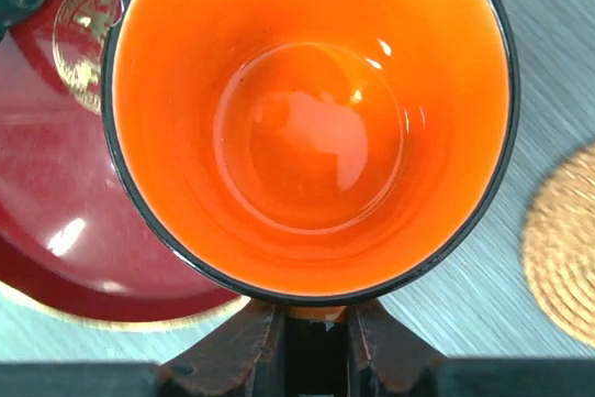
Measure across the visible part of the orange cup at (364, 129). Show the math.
Physical size ≈ 8.2 cm
Endpoints: (107, 129), (514, 129)
Size in the image = 514 - 107 = 407 px
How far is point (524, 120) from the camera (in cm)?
21.9
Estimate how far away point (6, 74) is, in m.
0.269
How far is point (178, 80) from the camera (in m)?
0.112
